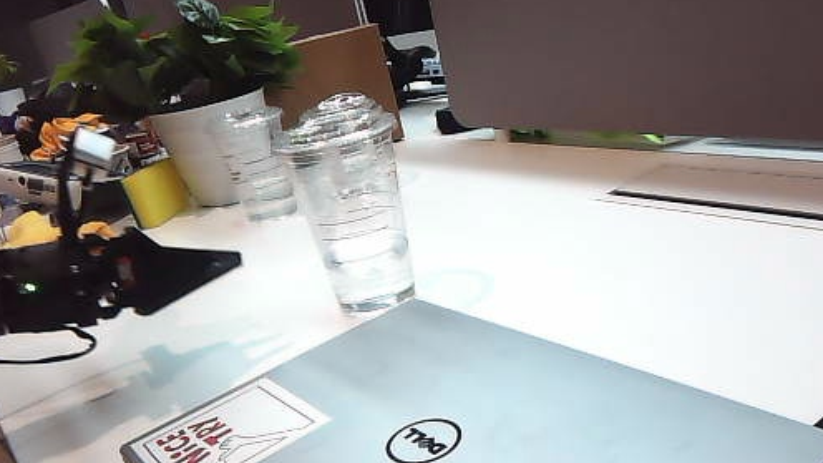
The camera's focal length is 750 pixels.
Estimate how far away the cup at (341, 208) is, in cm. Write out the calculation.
Real size ≈ 7.2 cm
Edges: (309, 220), (398, 187)
Size in the image = √((398 - 309)² + (220 - 187)²) = 95 px
Distance = focal length · real size / size in the image = 750 · 7.2 / 95 = 56.8 cm
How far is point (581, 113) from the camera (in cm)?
92.5
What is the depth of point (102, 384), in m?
0.59
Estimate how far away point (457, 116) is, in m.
1.12
